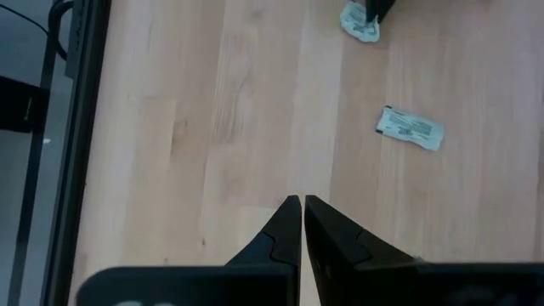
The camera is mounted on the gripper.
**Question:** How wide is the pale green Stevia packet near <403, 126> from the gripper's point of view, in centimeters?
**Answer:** 2.7 cm.

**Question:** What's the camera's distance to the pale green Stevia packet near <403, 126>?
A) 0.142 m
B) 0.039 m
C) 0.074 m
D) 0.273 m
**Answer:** D

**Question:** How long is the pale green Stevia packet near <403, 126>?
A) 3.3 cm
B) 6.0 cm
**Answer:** B

